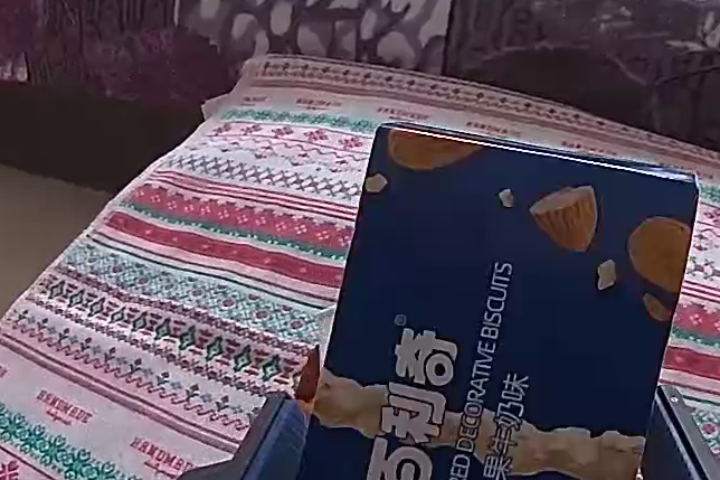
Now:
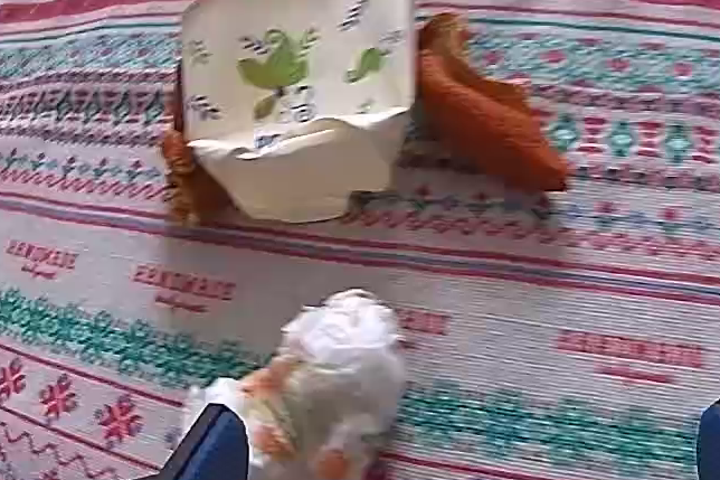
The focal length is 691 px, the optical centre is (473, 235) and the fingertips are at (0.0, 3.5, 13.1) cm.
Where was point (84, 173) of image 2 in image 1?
[206, 403]
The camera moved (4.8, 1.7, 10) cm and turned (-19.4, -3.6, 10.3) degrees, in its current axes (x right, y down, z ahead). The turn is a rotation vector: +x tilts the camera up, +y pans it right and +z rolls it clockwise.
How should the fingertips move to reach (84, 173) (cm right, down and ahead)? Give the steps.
Same point in image 1: (206, 403)
Lens distortion: too large to triangulate
Depth ≈ 24.1 cm
Right of the camera ≈ -15.4 cm
Down from the camera ≈ -2.4 cm
Offset = (right, down, depth) − fingertips = (-15.4, -2.4, 24.1) − (0.0, 3.5, 13.1) = (-15.4, -5.9, 11.0) cm
Between the fingers? no
